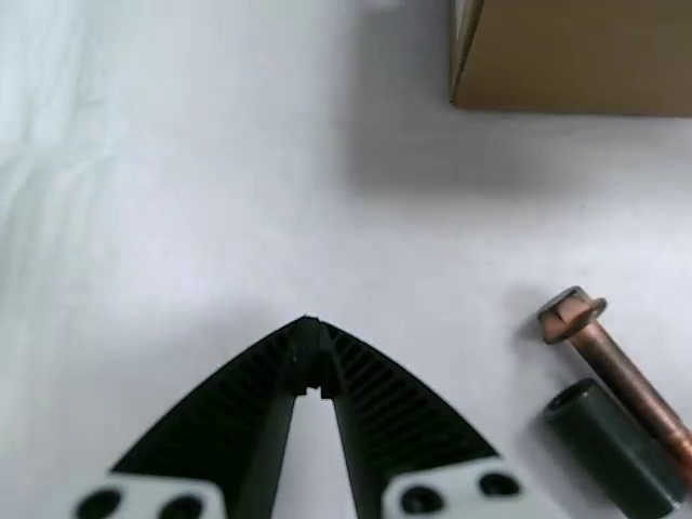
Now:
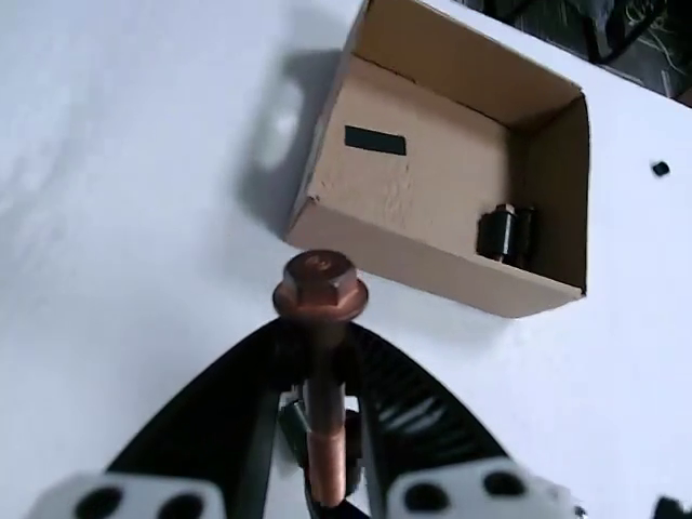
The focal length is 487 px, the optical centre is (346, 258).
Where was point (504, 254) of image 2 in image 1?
out of view
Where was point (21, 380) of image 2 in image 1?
[107, 436]
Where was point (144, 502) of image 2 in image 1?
on the gripper
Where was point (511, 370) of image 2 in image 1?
out of view
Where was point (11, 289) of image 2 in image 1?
[66, 297]
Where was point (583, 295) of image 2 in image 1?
out of view
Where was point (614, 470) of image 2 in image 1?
out of view
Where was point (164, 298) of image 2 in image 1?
[290, 256]
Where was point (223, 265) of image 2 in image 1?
[367, 178]
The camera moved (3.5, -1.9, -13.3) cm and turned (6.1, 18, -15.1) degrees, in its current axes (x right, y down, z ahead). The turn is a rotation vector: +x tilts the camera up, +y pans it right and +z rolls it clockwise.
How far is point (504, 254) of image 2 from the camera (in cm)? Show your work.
In image 1: out of view, so can't triangulate
Depth by eye ~ 37.3 cm
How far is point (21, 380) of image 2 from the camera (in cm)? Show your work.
In image 1: (107, 436)
Lens distortion: small
With the camera's turn undone = (107, 436) rotated by (-6.1, -18, 15.1) degrees = (-210, 440)
Shift in x = -210 - 21 = -231 px
Pixels from centre = -210 - 346 = -556 px
Depth = (focal length * move right - pixels from centre * move ahead) / shift = (487 * 3.5 - (-556) * (-13.3)) / (-231) = (1704.5 - 7394.8) / (-231) = -5690.3 / (-231) = 24.6 cm
